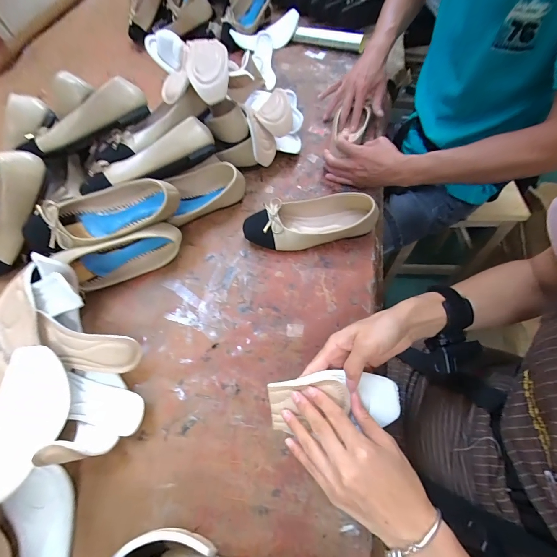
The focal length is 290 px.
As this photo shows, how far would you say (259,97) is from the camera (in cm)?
70.7

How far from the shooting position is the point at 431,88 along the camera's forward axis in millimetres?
601

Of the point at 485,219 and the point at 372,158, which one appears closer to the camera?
the point at 372,158

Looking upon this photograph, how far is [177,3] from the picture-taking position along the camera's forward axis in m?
0.858

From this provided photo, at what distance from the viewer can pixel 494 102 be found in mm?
533

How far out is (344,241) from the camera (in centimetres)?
54.5

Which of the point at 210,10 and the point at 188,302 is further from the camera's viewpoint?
the point at 210,10

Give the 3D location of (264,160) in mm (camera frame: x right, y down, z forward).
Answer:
(-29, -239, 597)

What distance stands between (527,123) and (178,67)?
665mm

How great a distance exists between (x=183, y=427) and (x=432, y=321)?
354mm

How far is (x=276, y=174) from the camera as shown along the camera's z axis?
0.636m

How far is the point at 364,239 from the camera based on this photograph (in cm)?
55.0

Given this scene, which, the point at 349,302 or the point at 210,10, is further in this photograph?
the point at 210,10

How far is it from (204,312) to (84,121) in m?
0.375

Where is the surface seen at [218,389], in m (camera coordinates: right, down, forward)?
(-0.088, 0.163, 0.430)

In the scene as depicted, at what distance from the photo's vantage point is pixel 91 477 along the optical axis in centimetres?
38.2

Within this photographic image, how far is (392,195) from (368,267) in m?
0.303

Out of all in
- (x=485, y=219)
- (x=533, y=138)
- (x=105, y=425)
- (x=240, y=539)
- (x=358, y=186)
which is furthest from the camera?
(x=485, y=219)

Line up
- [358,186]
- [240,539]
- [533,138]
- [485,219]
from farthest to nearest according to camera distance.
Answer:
[485,219] → [358,186] → [533,138] → [240,539]

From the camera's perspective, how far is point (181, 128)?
506 mm

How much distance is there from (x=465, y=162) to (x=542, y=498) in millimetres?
460

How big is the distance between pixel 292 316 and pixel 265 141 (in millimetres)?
368

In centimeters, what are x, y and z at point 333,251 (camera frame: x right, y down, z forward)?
(10.1, -4.9, 53.6)
